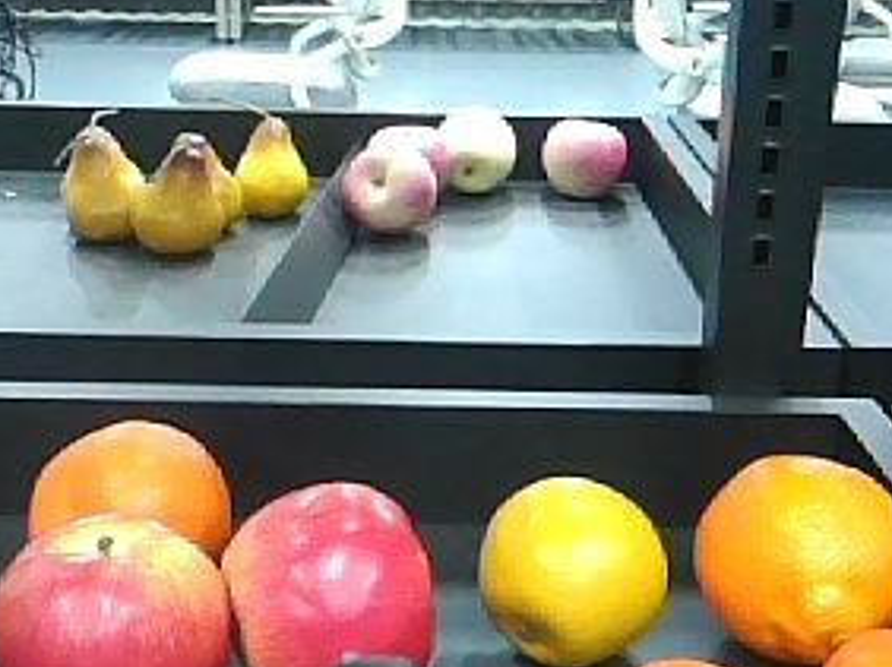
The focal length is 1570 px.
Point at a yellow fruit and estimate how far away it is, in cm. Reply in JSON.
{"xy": [570, 564], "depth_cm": 67.1}
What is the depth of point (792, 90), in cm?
79.5
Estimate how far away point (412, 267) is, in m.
1.276
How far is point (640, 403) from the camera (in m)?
0.830
